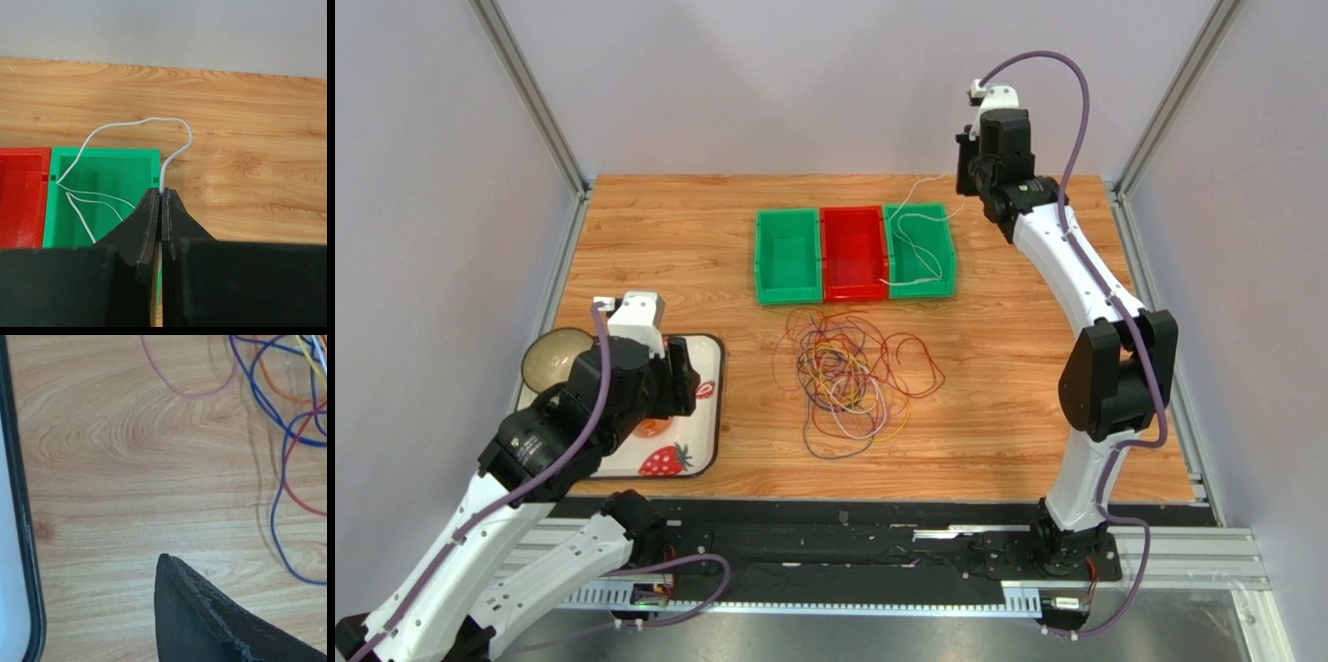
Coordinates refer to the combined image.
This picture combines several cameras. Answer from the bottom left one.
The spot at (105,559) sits thirty-eight centimetres from the camera.
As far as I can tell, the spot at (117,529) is thirty-eight centimetres from the camera.
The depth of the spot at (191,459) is forty centimetres.
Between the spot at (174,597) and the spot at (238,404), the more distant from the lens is the spot at (238,404).
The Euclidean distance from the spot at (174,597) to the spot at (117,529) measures twenty-six centimetres.
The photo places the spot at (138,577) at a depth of thirty-eight centimetres.
